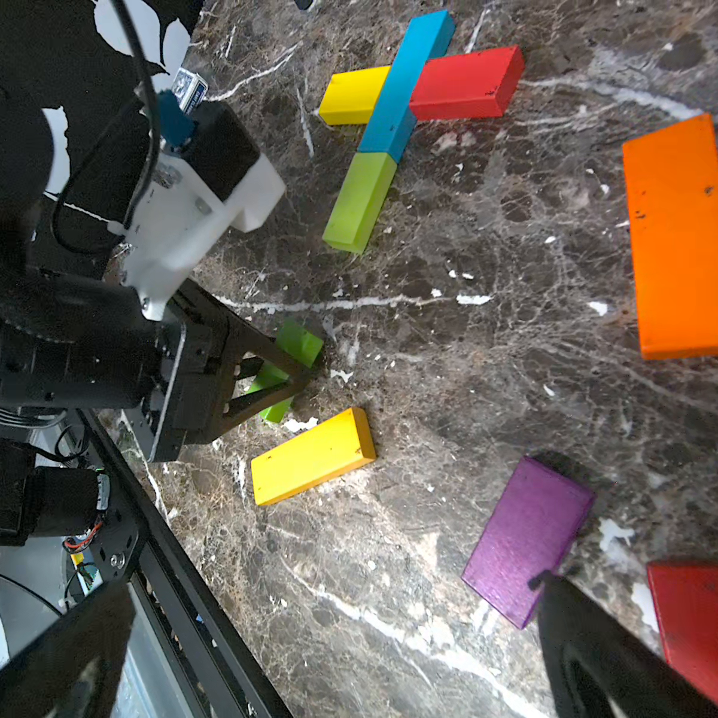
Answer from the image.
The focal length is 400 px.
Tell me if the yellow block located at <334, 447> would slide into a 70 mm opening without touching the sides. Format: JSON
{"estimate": true}
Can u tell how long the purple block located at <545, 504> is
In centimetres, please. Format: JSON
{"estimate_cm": 5.8}
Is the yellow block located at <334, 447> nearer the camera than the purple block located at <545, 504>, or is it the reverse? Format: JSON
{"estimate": "purple block"}
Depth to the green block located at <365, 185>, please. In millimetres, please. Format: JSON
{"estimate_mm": 269}
